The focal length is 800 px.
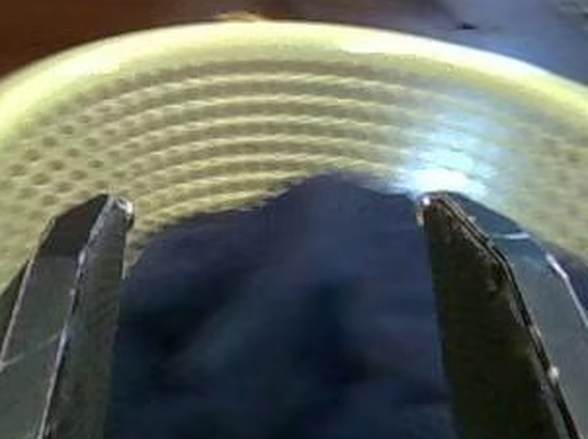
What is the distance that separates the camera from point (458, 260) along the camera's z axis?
0.333 feet

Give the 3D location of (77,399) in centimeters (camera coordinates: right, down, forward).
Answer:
(-2.1, 1.8, 7.9)

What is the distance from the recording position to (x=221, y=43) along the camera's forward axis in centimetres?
32.6

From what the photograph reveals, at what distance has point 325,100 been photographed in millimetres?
348

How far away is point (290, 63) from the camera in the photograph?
0.340m

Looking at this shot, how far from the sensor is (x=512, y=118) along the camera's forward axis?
34.0 cm

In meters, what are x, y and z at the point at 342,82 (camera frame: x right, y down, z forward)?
(0.021, -0.060, 0.347)

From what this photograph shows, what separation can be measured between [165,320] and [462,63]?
18.4 centimetres

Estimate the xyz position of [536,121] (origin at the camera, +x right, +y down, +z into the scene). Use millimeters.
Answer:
(100, -41, 337)

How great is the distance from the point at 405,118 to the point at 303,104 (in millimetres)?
45

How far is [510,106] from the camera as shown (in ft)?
1.113

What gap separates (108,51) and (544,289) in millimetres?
248

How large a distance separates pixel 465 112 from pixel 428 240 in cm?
24.2

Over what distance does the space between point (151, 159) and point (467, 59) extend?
0.141 meters

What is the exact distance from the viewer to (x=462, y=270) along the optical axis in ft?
0.331

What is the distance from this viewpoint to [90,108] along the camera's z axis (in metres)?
0.294

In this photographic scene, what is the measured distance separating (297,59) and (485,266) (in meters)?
0.260

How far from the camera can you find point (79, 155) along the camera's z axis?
292mm
